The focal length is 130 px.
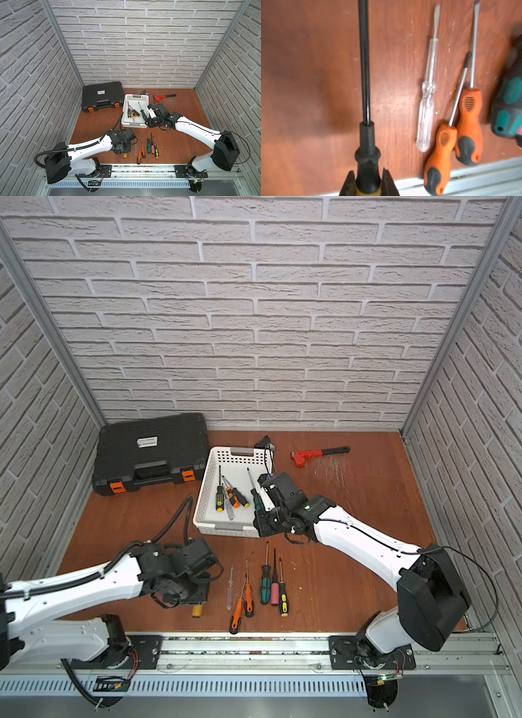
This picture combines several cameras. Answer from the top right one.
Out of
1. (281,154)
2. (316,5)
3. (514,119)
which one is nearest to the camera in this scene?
(316,5)

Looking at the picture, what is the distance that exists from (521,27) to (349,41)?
171 millimetres

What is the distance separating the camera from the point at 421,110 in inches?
5.66

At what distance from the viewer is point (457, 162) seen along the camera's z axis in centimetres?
19.8

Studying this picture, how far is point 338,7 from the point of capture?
0.095 metres

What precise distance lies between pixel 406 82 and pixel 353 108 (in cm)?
5.9

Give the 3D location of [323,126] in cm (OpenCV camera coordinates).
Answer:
(-6.9, 2.7, 12.0)

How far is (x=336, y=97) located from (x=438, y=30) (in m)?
0.111

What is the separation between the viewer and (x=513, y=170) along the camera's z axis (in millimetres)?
245

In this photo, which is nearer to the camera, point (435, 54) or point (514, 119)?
point (435, 54)

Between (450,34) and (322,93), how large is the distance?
0.425ft

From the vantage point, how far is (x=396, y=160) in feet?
0.535

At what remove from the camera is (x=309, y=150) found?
12.2 cm

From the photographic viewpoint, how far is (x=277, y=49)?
0.089 metres

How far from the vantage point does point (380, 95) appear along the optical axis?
0.424 ft

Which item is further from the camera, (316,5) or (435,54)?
(435,54)

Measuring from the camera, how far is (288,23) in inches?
3.41

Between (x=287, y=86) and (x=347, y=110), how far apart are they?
0.183 feet

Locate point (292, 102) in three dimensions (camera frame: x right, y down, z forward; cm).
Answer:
(-9.1, 0.4, 10.4)

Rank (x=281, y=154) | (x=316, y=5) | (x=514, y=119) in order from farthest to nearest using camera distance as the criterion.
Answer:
(x=514, y=119)
(x=281, y=154)
(x=316, y=5)

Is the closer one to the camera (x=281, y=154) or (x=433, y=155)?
(x=281, y=154)

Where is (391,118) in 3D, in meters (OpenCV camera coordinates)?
(-0.002, 0.021, 0.141)

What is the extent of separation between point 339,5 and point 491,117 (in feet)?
0.637
